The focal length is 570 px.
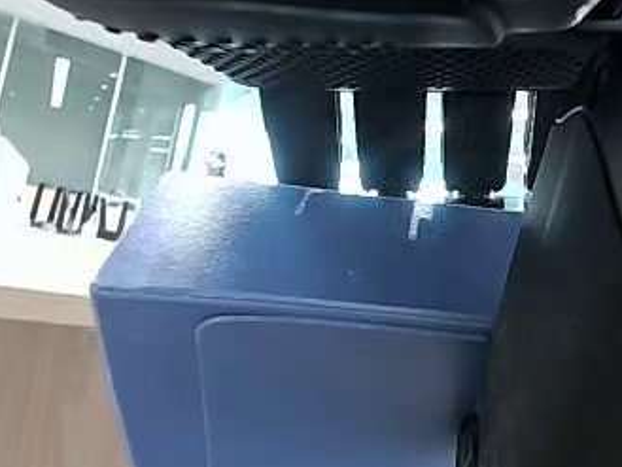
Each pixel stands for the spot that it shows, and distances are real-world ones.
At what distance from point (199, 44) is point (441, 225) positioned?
54 mm

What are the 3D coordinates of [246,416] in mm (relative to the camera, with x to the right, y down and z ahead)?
(-10, 31, 103)

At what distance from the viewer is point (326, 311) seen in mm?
89

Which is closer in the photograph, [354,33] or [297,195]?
[354,33]

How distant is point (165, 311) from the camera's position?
0.091m

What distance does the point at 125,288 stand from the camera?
0.090 metres

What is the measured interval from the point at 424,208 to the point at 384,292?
0.028 m

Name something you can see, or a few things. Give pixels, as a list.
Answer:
- blue cover [322,424]

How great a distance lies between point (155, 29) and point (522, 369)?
0.061 metres

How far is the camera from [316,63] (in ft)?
0.285

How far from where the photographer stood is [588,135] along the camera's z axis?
57mm

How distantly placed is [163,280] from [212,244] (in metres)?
0.010

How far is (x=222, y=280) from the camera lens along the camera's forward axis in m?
0.092

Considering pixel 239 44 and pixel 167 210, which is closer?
pixel 239 44

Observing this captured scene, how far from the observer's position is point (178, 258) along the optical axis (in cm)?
9.5

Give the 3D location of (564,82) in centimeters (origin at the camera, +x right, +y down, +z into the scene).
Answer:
(3.7, -2.2, 7.7)

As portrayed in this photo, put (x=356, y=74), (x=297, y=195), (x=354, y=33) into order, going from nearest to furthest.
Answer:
(x=354, y=33) < (x=356, y=74) < (x=297, y=195)

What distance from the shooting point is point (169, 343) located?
0.094 metres
